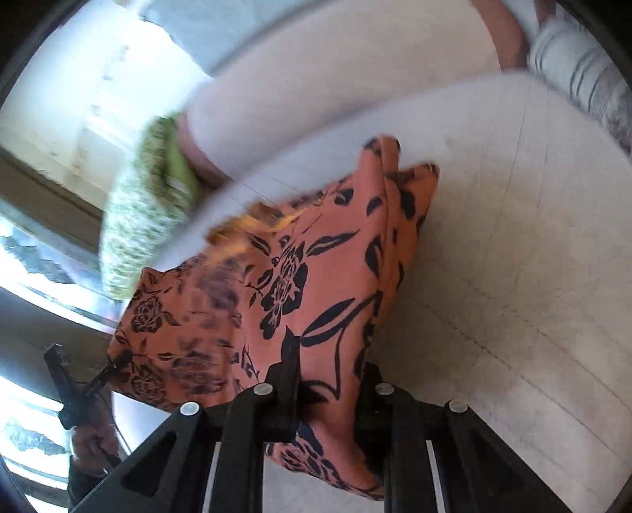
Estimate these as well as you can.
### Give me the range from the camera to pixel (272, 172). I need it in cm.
41.5 centimetres

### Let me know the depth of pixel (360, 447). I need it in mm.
67 millimetres

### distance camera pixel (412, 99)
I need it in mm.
299 millimetres

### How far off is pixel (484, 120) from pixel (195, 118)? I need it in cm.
55.5 centimetres

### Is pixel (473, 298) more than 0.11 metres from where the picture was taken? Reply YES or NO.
YES

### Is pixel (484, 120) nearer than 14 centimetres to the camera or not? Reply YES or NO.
NO

